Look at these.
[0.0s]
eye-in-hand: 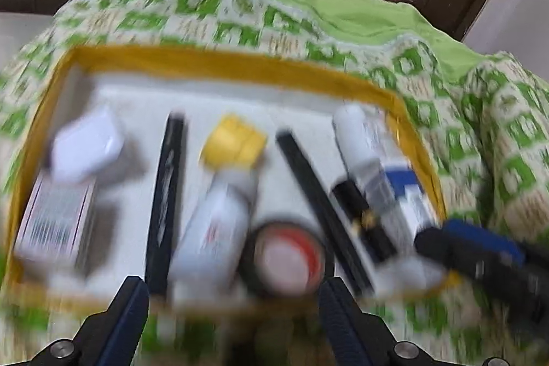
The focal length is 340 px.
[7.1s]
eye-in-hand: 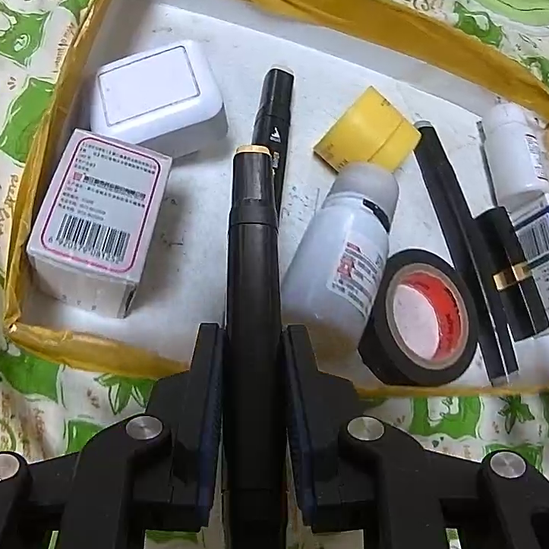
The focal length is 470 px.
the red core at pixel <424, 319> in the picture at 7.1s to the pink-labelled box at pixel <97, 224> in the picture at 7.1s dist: 15 centimeters
